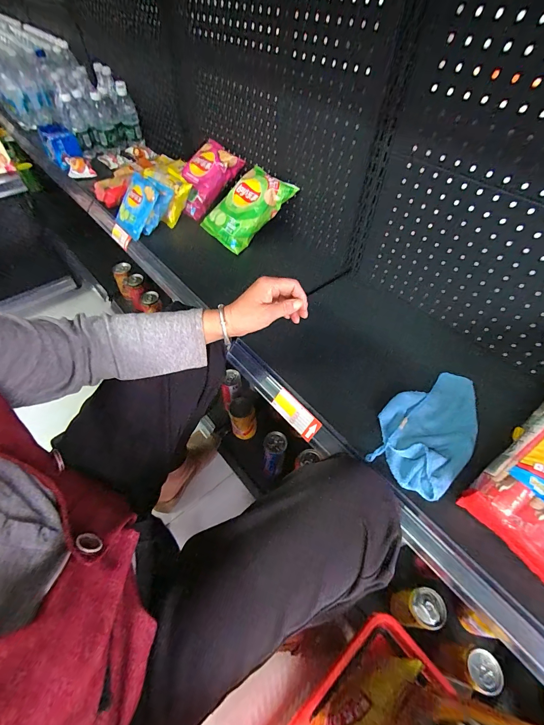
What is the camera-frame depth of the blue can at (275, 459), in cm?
75.8
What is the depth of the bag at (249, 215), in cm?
77.4
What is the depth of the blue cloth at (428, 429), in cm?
48.6
